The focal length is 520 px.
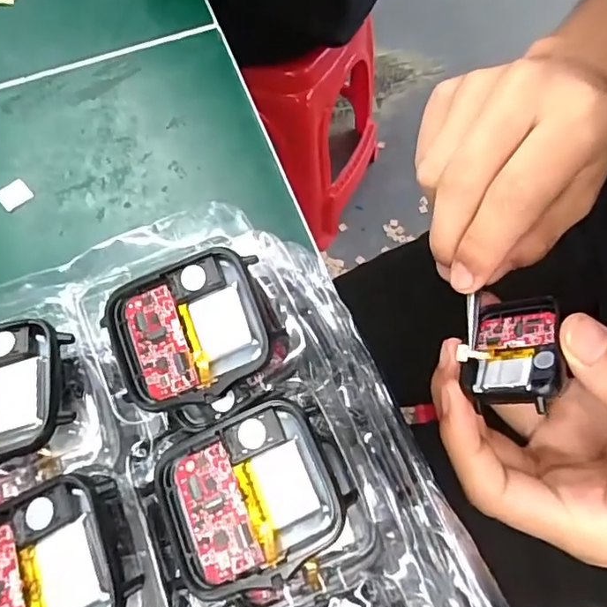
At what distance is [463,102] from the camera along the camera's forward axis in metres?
0.220

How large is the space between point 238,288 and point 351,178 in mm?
872

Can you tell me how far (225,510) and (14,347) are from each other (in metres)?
0.074

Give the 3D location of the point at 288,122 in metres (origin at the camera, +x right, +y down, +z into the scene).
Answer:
(-0.024, -0.288, 0.783)

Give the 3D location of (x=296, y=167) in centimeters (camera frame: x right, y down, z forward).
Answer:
(-1.5, -24.2, 88.2)

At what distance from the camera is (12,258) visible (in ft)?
0.863

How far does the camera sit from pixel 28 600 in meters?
0.133

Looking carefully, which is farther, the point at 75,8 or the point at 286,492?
the point at 75,8

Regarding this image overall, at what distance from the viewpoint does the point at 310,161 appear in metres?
0.883

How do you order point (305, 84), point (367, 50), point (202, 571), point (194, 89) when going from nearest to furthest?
point (202, 571) < point (194, 89) < point (305, 84) < point (367, 50)

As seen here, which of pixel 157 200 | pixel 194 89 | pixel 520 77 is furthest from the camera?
pixel 194 89

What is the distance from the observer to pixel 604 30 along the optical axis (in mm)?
271

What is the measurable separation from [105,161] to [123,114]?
0.114 ft

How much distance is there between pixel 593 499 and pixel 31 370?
0.198 meters

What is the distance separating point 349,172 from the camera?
974 millimetres

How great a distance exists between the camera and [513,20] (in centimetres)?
153.7

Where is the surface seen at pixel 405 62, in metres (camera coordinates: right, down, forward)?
(0.258, -0.621, 1.264)

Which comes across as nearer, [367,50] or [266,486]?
[266,486]

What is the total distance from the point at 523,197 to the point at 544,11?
1.750 meters

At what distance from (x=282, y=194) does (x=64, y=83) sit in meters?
0.159

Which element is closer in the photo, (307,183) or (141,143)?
(141,143)

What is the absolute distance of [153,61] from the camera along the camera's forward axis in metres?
0.310

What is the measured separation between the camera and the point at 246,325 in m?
0.149
